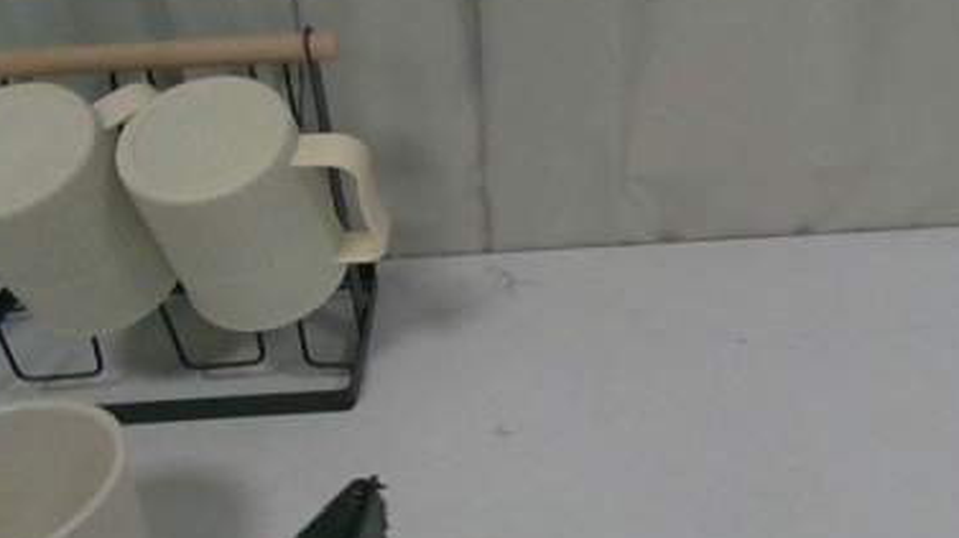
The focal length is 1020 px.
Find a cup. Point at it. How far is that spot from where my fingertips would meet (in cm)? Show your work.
Where the fingertips would meet: pixel (664, 487), depth ≈ 10.0 cm
Cup: pixel (223, 177), depth ≈ 41.9 cm
Forward = object depth - fingertip depth = 41.9 - 10.0 = 31.9 cm
Right of the fingertips ≈ -15.7 cm
Down from the fingertips ≈ -5.7 cm
Distance = √(forward² + right² + down²) = √(31.9² + (-15.7)² + (-5.7)²) = 36.0 cm
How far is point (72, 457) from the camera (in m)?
0.387
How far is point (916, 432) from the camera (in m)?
0.498
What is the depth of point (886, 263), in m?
0.629
